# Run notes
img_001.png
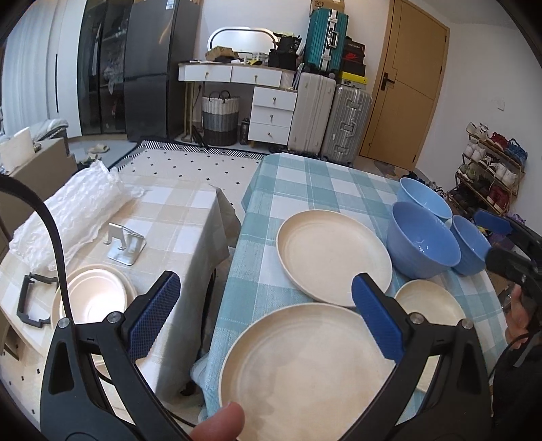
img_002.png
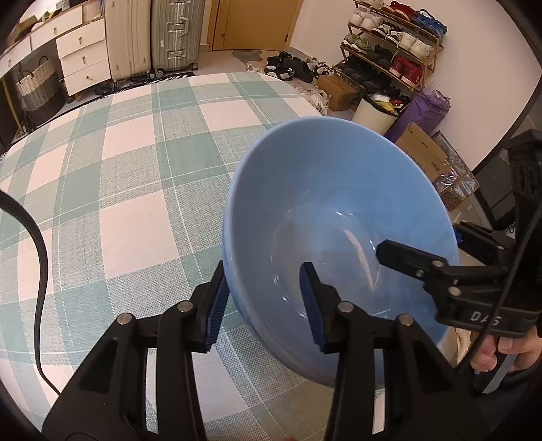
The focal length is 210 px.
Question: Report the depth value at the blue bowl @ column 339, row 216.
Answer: 0.18m

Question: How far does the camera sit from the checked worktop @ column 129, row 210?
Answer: 0.19m

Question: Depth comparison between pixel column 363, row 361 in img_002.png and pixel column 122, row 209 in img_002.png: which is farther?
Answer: Pixel column 122, row 209 in img_002.png

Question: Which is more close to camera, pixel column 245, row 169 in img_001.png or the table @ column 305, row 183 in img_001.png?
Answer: The table @ column 305, row 183 in img_001.png

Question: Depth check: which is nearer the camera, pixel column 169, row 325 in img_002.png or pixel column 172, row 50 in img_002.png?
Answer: Pixel column 169, row 325 in img_002.png

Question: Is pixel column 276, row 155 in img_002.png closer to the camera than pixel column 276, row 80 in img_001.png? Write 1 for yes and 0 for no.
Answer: 1

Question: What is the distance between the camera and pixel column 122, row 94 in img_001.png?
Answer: 1.56m

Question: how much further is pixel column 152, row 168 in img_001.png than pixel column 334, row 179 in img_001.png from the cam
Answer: 0.84m

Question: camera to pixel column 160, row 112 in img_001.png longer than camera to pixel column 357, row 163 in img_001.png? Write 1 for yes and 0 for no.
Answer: 0

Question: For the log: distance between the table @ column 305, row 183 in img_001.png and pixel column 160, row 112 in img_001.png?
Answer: 1.86m

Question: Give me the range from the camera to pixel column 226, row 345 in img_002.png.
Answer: 0.15m

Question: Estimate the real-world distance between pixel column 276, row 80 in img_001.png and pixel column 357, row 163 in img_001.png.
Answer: 1.35m

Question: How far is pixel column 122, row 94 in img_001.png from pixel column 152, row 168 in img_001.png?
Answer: 1.15m

